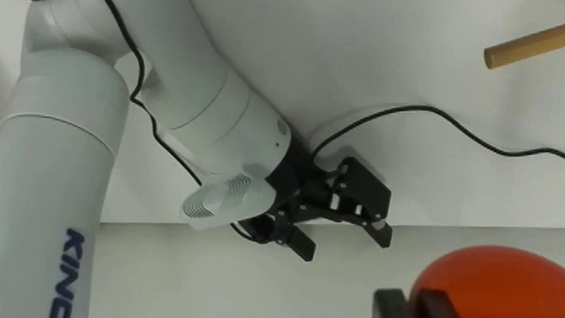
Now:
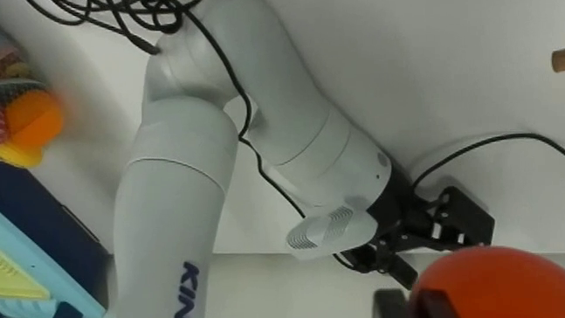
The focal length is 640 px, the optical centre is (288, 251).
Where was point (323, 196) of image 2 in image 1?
[220, 163]
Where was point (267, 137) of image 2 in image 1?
[162, 98]
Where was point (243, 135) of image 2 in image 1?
[135, 96]
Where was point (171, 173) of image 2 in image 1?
[53, 132]
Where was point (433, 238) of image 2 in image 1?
[331, 209]
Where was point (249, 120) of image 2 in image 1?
[142, 79]
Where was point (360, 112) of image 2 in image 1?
[260, 76]
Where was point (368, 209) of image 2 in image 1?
[267, 177]
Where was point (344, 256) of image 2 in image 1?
[242, 226]
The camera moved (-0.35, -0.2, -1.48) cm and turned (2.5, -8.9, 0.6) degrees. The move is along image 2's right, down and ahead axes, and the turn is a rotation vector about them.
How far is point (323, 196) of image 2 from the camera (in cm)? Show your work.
Same point in image 1: (220, 163)
Lens distortion: small
With the camera's turn undone = (220, 163) rotated by (-2.5, 8.9, -0.6) degrees = (319, 192)
Parallax in x = 319 - 323 = -4 px, too small to triangulate
Estimated depth ≈ 54.6 cm
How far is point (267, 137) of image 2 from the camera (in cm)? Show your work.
Same point in image 1: (162, 98)
Lens distortion: small
With the camera's turn undone = (162, 98) rotated by (-2.5, 8.9, -0.6) degrees = (262, 131)
Parallax in y = 131 - 137 = -6 px, too small to triangulate
Estimated depth ≈ 51.5 cm
